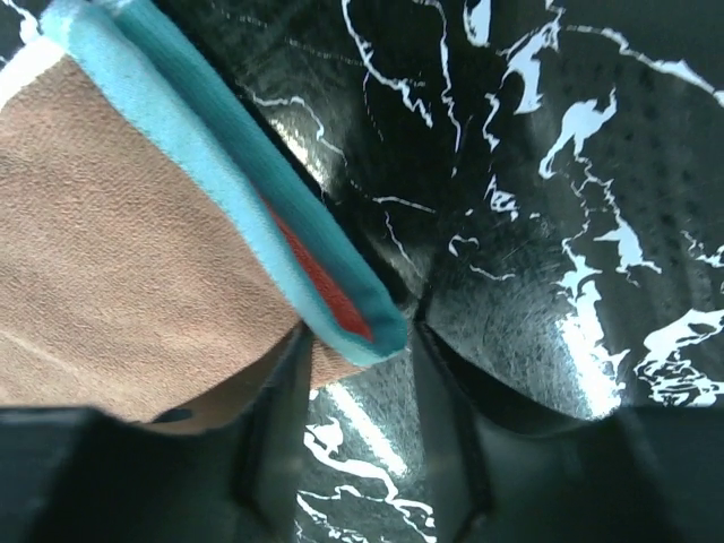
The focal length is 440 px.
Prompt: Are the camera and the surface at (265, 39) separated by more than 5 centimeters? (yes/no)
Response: yes

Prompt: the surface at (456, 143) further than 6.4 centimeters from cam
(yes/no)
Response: yes

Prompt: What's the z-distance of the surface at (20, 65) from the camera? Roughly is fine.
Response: around 11 centimeters

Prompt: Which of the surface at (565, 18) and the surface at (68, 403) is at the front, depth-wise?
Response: the surface at (565, 18)

